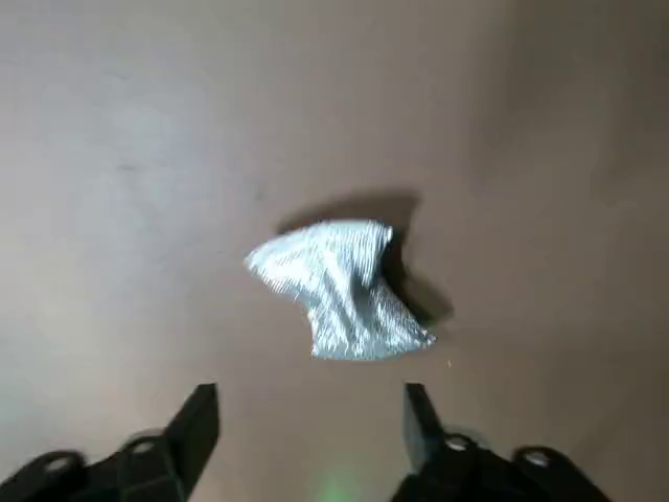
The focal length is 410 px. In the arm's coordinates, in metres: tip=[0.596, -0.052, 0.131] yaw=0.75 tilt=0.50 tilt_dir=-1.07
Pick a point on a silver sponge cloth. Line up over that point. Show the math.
Silver sponge cloth: pixel (340, 294)
Going straight down, the gripper lands at: (345, 239)
Gap right in the picture ~ -0.003 m
Gap up in the picture ~ -0.040 m
Picture right, in the arm's axes = (cos(yaw), sin(yaw)) = (cos(0.75), sin(0.75)) = (0.732, 0.682)
Picture up, in the arm's axes = (-sin(yaw), cos(yaw)) = (-0.682, 0.732)
Move = gap right * picture right + gap up * picture up = -0.003 * (0.732, 0.682) + (-0.040) * (-0.682, 0.732) = (0.025, -0.031) m
Target = tip + move = (0.596, -0.052) + (0.025, -0.031) = (0.621, -0.083) m
Length of the move = sqrt(0.025**2 + (-0.031)**2) = 0.040 m
Lined up before the move (within 0.02 m)? 0.040 >= 0.02, so no
